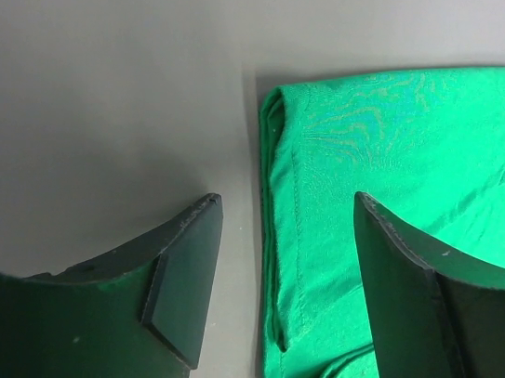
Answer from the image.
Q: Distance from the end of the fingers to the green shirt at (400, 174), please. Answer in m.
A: 0.117 metres
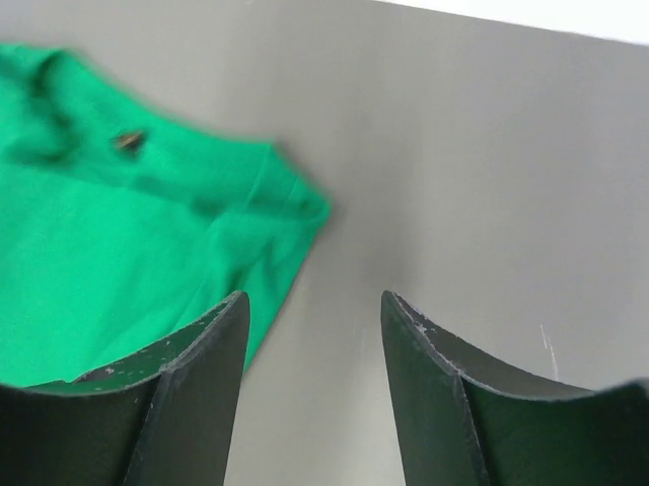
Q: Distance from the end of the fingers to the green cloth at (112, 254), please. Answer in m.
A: 0.131 metres
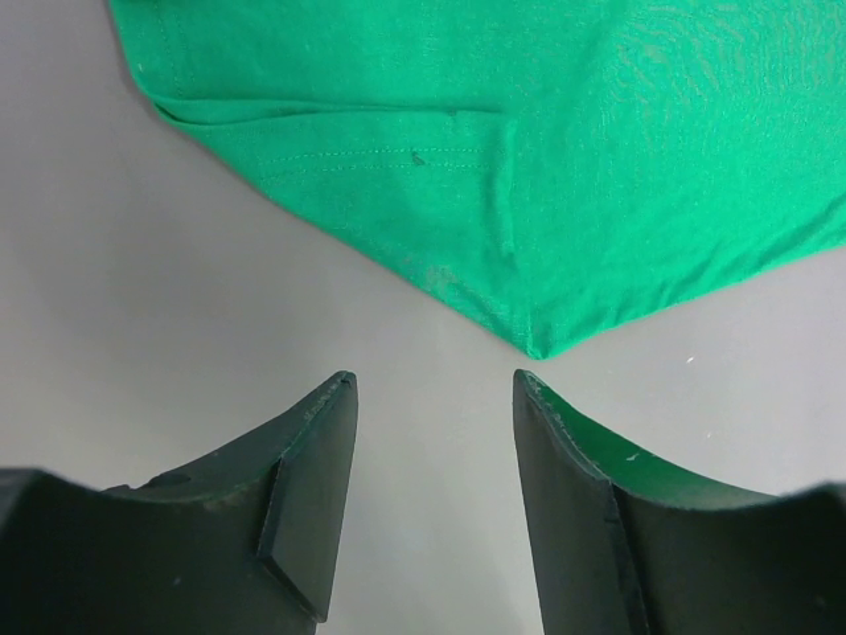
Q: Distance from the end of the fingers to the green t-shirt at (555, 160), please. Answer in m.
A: 0.126 metres
